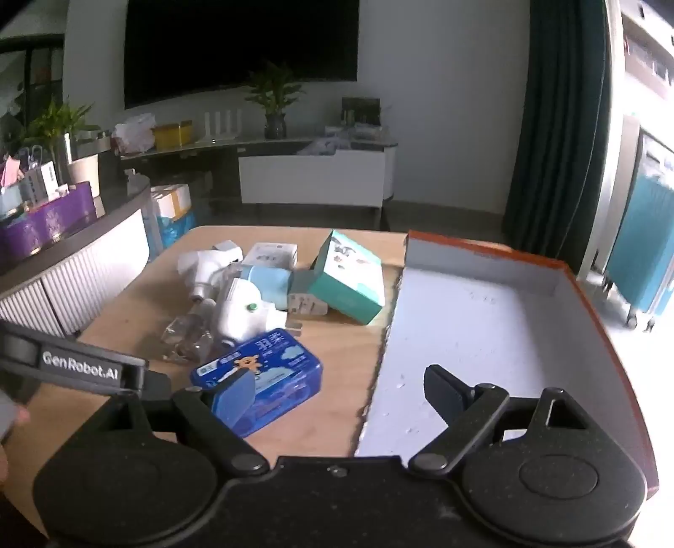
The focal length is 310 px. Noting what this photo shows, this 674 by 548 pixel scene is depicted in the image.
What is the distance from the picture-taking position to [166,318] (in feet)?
1.051

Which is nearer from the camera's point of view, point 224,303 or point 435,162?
point 224,303

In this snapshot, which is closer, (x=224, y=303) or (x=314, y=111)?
(x=224, y=303)

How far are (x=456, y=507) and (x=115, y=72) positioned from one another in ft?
7.461

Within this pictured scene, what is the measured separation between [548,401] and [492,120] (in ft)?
5.440

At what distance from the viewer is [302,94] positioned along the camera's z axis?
4.143 feet

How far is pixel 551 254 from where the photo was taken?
43.71 inches

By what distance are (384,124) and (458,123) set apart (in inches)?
14.81

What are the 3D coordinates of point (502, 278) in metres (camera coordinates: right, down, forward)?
(0.208, -0.024, 0.367)

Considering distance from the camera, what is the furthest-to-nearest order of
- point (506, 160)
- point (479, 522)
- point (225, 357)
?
point (506, 160) > point (225, 357) > point (479, 522)

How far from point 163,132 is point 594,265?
216.7cm

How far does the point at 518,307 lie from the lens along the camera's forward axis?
0.319m

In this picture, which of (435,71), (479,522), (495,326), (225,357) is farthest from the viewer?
(435,71)

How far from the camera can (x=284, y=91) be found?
1177mm

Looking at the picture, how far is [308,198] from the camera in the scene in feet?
3.959

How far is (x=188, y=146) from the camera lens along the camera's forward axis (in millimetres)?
1314

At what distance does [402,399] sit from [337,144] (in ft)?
3.830

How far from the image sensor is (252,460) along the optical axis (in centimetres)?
5.7

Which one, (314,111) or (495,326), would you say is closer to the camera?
(495,326)

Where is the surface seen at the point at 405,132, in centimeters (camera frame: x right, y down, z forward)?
(32.2, -82.0, 139.6)

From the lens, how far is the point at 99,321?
1.039 feet

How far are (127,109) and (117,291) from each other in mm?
1566

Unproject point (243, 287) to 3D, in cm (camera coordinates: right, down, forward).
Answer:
(-8.6, -0.9, 27.1)
